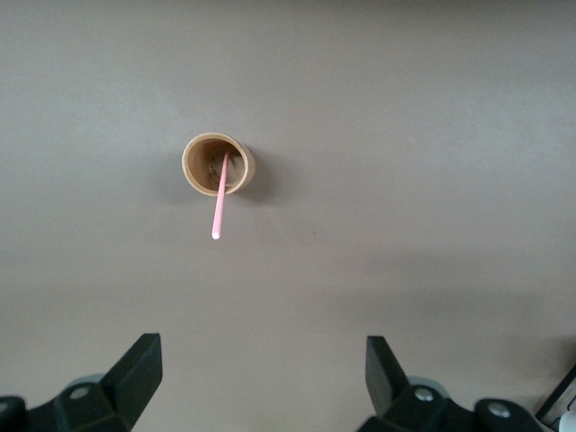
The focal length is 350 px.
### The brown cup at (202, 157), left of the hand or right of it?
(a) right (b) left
b

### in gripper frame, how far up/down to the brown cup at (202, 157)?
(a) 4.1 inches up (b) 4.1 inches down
a

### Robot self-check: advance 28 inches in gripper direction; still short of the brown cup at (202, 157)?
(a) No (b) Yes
a

